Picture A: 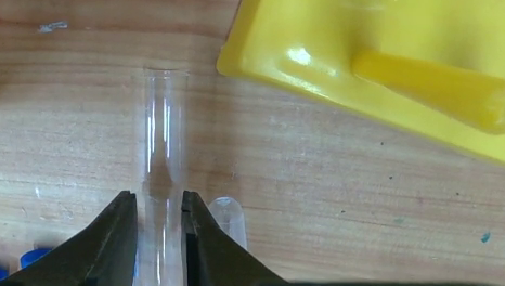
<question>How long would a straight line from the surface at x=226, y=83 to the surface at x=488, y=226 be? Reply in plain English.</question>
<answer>Straight-line distance, the surface at x=226, y=83 to the surface at x=488, y=226: 9.9 centimeters.</answer>
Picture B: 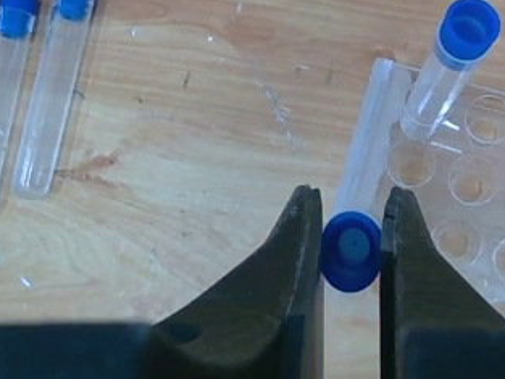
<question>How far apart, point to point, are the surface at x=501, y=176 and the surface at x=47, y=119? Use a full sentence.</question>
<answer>Between the surface at x=501, y=176 and the surface at x=47, y=119, the distance is 16.3 centimeters.</answer>
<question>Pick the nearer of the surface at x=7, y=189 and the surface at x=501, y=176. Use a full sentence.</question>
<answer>When the surface at x=7, y=189 and the surface at x=501, y=176 are compared by distance to the camera, the closer is the surface at x=501, y=176.</answer>
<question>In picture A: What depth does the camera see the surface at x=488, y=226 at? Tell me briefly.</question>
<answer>The surface at x=488, y=226 is at a depth of 16.8 centimeters.</answer>
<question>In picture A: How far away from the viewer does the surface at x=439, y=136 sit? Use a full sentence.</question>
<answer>From the lens, the surface at x=439, y=136 is about 14.5 centimeters away.</answer>
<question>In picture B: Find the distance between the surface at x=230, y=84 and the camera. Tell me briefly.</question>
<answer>The camera depth at the surface at x=230, y=84 is 25.3 centimeters.</answer>
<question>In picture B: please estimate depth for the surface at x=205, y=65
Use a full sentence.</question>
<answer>Along the camera's viewing axis, the surface at x=205, y=65 is 25.6 centimeters out.</answer>
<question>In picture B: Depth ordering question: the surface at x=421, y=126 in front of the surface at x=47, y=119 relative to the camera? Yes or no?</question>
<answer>Yes.</answer>
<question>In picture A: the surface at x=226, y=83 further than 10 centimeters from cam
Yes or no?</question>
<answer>Yes.</answer>
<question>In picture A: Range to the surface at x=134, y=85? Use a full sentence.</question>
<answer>In camera coordinates, the surface at x=134, y=85 has a depth of 14.8 centimeters.</answer>
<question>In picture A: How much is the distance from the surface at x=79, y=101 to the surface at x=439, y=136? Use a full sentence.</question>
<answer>The Euclidean distance from the surface at x=79, y=101 to the surface at x=439, y=136 measures 11.1 centimeters.</answer>
